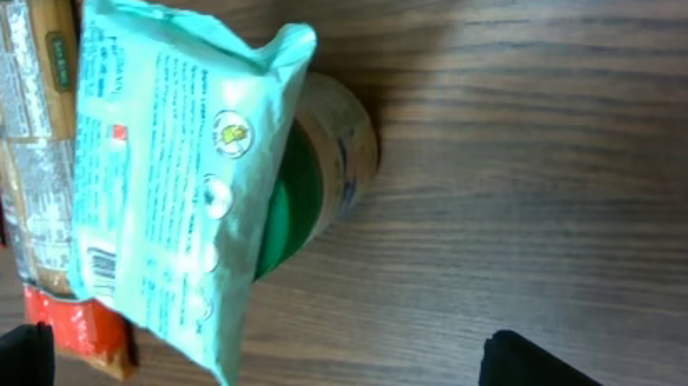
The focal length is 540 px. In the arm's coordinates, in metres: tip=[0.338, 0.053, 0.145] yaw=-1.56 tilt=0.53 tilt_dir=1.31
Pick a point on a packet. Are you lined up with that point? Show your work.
Packet: at (187, 97)
Where the gripper would land: (453, 150)
Error right in the picture: about -0.051 m
Error up in the picture: about 0.035 m
Picture right, in the arm's axes = (cos(yaw), sin(yaw)) = (cos(-1.56), sin(-1.56)) = (0.011, -1.000)
Picture up, in the arm's axes = (-sin(yaw), cos(yaw)) = (1.000, 0.011)
Move = error right * picture right + error up * picture up = -0.051 * (0.011, -1.000) + 0.035 * (1.000, 0.011) = (0.034, 0.051) m
Goal = tip + move = (0.338, 0.053) + (0.034, 0.051) = (0.372, 0.104) m
Distance to move = sqrt(0.034^2 + 0.051^2) = 0.061 m
Lined up (within 0.02 m)? 0.061 >= 0.02, so no
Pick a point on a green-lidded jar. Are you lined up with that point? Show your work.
Green-lidded jar: at (329, 164)
Where the gripper would land: (453, 150)
Error right in the picture: about -0.032 m
Error up in the picture: about 0.003 m
Picture right, in the arm's axes = (cos(yaw), sin(yaw)) = (cos(-1.56), sin(-1.56)) = (0.011, -1.000)
Picture up, in the arm's axes = (-sin(yaw), cos(yaw)) = (1.000, 0.011)
Move = error right * picture right + error up * picture up = -0.032 * (0.011, -1.000) + 0.003 * (1.000, 0.011) = (0.003, 0.032) m
Goal = tip + move = (0.338, 0.053) + (0.003, 0.032) = (0.341, 0.085) m
Distance to move = sqrt(0.003^2 + 0.032^2) = 0.032 m
Lined up (within 0.02 m)? 0.032 >= 0.02, so no
